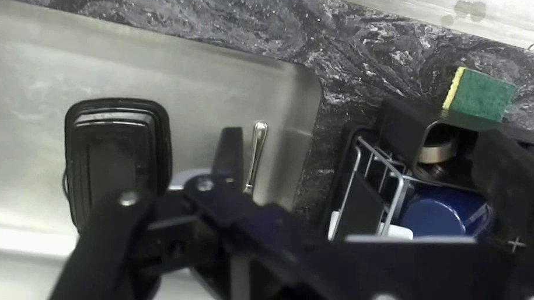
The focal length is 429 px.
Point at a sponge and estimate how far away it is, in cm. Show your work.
Position in the image: (481, 94)
Edges: (450, 86), (506, 107)
Size in pixels = √((506 - 450)² + (107 - 86)²) = 60 px
True size ≈ 8.1 cm
Depth = focal length × true size / size in pixels = 429 × 8.1 / 60 = 57.9 cm
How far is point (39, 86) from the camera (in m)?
0.608
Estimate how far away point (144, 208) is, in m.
0.104
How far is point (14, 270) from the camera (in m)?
0.633
